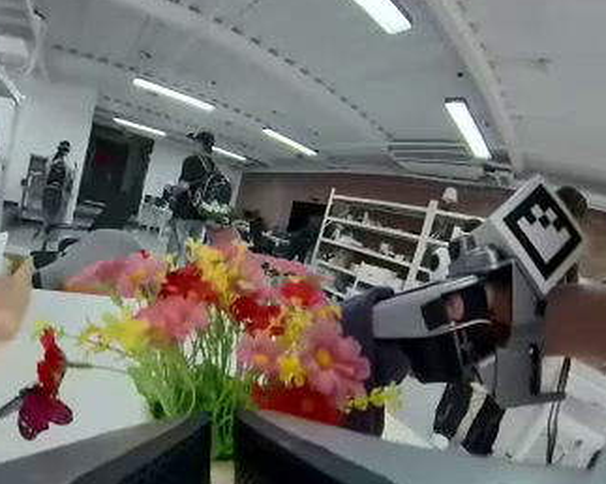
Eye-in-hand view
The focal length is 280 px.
1. Is it the case that the spot at (274, 64) is closer to the camera than the spot at (344, 40)?
No.
2. is the spot at (417, 44) behind the spot at (381, 136) depth-wise
No.
3. From the camera, how far is the spot at (468, 184)?
About 4.4 meters.
4. Checking: how far is the spot at (98, 248) from my camera right now?
About 0.9 meters.
5. please estimate depth for the spot at (462, 117)
About 2.7 meters.
